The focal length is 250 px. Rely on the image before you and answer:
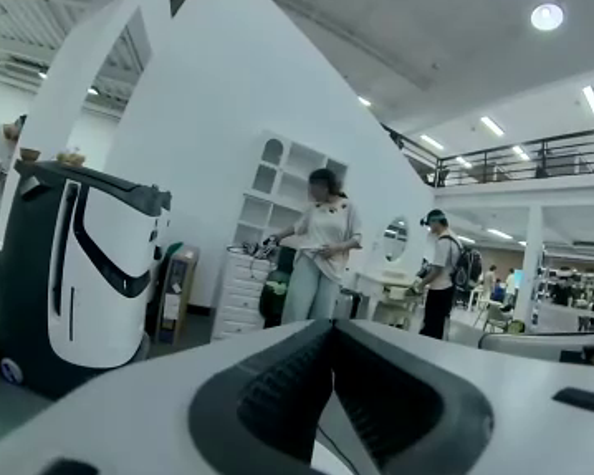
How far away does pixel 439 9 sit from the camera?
322.0 cm

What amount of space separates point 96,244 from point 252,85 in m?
2.106

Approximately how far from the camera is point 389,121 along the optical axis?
661.1cm

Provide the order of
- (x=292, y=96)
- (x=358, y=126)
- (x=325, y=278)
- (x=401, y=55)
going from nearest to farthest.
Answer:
(x=325, y=278)
(x=292, y=96)
(x=358, y=126)
(x=401, y=55)

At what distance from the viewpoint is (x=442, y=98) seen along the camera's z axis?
5.411 meters

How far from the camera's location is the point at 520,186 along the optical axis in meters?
3.331

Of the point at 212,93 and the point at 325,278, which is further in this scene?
the point at 212,93

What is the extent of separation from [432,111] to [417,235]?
15.863 ft

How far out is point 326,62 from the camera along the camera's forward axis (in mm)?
2484

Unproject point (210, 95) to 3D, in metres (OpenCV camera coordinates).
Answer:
(-0.871, -1.349, 2.134)

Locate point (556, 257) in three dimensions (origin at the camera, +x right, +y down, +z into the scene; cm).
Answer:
(440.4, 53.9, 299.6)

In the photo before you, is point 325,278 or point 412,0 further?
point 412,0

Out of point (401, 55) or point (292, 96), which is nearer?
point (292, 96)

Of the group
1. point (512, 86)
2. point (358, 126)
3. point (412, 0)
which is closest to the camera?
point (358, 126)

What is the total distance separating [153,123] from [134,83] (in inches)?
66.57

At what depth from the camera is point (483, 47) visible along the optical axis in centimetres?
359.9

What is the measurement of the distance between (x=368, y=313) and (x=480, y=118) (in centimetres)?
653.8

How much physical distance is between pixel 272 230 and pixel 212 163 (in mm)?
848

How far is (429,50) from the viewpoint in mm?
4388

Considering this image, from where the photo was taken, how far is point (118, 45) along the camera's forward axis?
7.016ft

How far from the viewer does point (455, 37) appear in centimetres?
371.0

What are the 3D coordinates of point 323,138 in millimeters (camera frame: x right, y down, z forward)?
(277, -1079, 2547)

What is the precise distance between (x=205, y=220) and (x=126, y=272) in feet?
4.315
